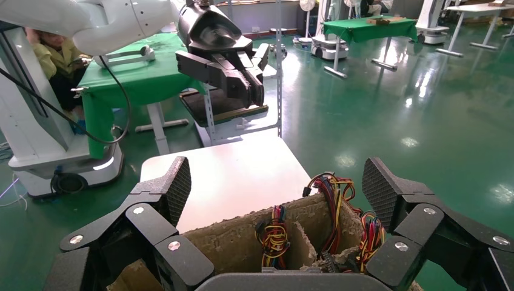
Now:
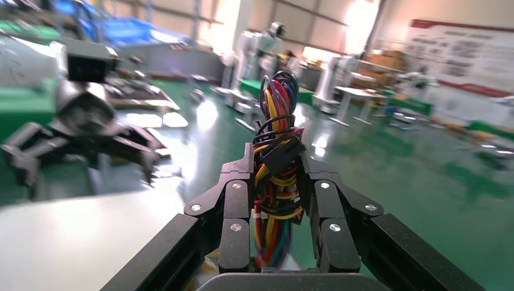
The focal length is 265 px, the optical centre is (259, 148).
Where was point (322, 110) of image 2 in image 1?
[425, 41]
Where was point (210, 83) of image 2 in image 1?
[291, 34]
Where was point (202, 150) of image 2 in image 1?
[291, 102]
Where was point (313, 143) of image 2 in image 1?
[416, 83]
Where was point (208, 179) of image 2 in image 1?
[299, 129]
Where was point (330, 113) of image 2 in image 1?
[436, 43]
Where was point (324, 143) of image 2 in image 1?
[429, 81]
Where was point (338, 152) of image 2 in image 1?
[447, 90]
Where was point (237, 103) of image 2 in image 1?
[322, 50]
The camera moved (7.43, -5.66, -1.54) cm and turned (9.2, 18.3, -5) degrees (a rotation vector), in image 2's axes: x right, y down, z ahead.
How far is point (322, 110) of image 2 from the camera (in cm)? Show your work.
In image 1: (425, 41)
Lens distortion: small
With the camera's turn undone = (425, 41) rotated by (-9.2, -18.3, 5) degrees = (325, 107)
Shift in x = 325 - 322 = 3 px, too small to triangulate
Depth ≈ 556.3 cm
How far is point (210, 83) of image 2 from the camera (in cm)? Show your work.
In image 1: (291, 34)
Lens distortion: small
With the camera's turn undone = (291, 34) rotated by (-9.2, -18.3, 5) degrees = (214, 81)
Shift in x = 214 - 210 = 4 px, too small to triangulate
Depth ≈ 600.1 cm
